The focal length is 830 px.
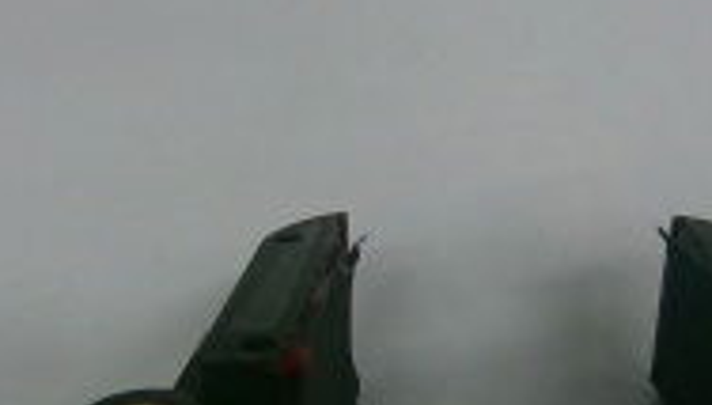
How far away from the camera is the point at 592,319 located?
0.361ft

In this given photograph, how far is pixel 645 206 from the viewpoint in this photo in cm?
12.4

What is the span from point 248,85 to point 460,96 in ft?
0.123

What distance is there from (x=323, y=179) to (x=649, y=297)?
0.184ft

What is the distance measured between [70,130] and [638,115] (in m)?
0.098

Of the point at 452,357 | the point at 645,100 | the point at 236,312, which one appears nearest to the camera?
the point at 236,312

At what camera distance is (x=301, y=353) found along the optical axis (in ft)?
0.234

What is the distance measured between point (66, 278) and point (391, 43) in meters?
0.068

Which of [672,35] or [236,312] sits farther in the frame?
[672,35]

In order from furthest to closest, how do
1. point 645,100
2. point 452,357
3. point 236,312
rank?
point 645,100, point 452,357, point 236,312

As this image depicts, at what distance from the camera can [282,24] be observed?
0.156 meters

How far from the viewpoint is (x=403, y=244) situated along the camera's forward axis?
13.0 centimetres

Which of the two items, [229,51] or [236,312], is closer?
[236,312]

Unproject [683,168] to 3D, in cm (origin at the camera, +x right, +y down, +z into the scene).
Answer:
(5.4, -0.6, 13.1)

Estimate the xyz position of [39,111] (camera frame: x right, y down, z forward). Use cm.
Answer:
(-5.5, -1.6, 15.1)

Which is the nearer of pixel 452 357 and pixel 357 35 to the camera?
pixel 452 357

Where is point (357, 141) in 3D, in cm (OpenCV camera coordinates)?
(0.1, -1.0, 13.9)

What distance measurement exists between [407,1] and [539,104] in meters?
0.034

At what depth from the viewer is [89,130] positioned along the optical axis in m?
0.147

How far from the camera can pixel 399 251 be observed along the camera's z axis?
0.129m

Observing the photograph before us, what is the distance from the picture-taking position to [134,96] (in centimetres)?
15.0

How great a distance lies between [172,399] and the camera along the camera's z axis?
0.069m

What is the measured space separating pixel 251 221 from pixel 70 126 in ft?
0.127
